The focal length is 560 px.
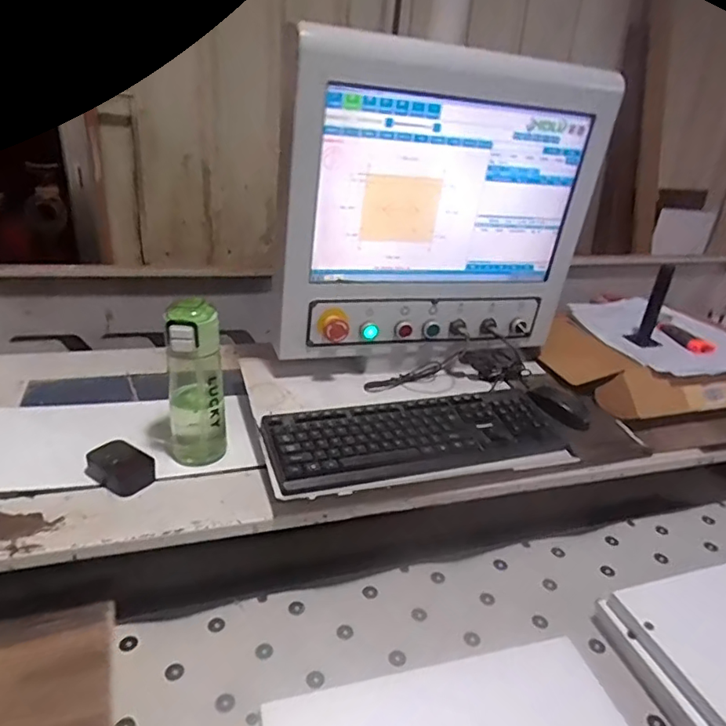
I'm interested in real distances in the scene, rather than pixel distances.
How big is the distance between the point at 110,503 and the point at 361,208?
1.674 ft

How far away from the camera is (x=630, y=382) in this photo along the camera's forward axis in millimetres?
955

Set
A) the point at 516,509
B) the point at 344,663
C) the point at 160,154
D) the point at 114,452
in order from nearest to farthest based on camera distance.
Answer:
1. the point at 344,663
2. the point at 114,452
3. the point at 516,509
4. the point at 160,154

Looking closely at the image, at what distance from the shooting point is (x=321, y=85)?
0.684 m

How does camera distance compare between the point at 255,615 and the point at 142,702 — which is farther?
the point at 255,615

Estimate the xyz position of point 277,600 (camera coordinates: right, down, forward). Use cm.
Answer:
(-11.0, 30.6, 72.6)

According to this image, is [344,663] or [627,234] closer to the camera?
[344,663]

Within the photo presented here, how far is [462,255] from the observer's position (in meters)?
0.909

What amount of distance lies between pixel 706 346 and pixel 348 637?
0.809 m

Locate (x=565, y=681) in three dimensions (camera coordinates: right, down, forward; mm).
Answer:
(232, 364, 644)

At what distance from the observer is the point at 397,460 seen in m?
0.748

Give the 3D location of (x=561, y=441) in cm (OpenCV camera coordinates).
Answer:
(30.5, 12.0, 86.5)

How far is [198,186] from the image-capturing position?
5.920 ft

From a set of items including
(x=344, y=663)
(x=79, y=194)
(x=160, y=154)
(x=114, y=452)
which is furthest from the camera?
(x=160, y=154)

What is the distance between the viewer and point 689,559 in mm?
850

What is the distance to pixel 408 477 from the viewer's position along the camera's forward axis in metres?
0.736

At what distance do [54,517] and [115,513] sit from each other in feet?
0.222

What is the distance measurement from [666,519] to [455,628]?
0.439 metres

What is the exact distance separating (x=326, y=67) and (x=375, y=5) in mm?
1166

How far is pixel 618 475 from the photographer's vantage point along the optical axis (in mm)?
875

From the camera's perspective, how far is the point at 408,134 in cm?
75.9

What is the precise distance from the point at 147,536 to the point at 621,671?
0.582 metres

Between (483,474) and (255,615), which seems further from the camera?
(483,474)
